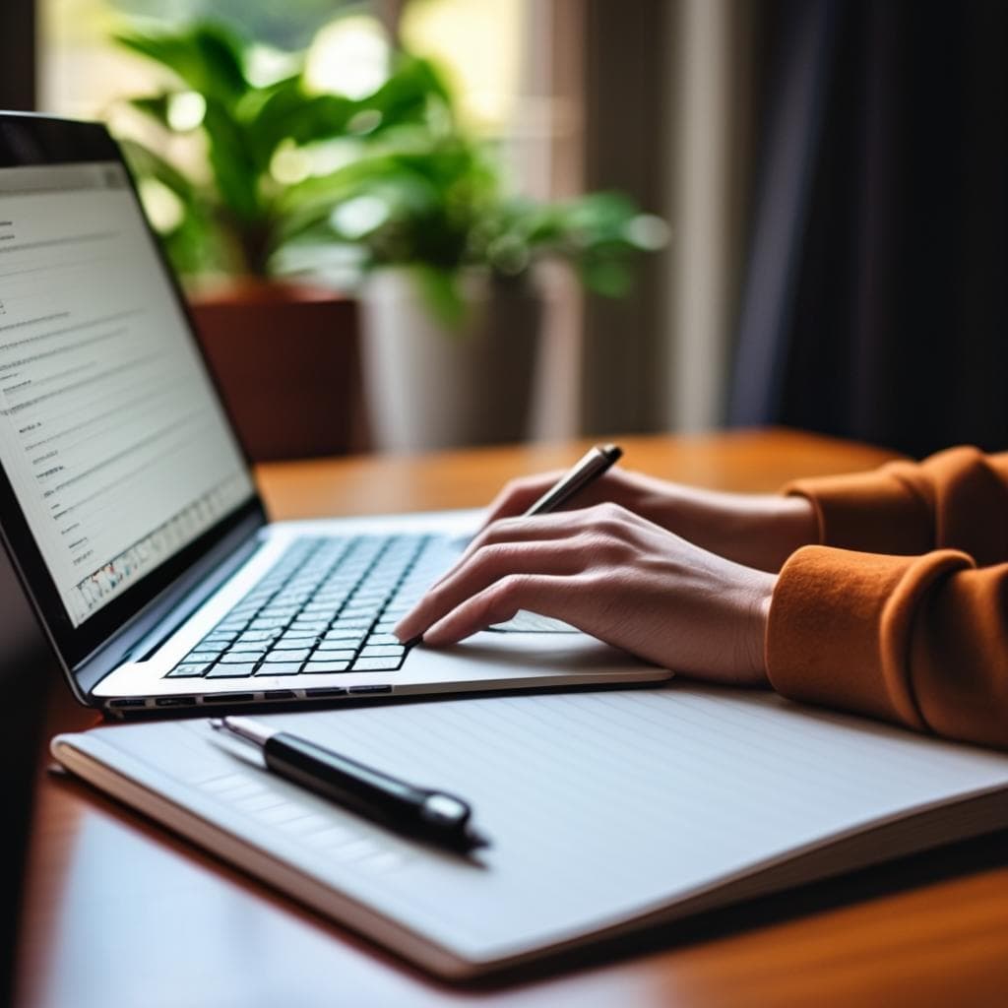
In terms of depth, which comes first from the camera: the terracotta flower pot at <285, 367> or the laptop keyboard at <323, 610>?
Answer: The laptop keyboard.
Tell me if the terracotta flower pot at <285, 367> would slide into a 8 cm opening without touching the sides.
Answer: Nope.
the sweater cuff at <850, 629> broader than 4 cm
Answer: Yep.
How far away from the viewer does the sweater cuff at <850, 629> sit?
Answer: About 86.8 cm.
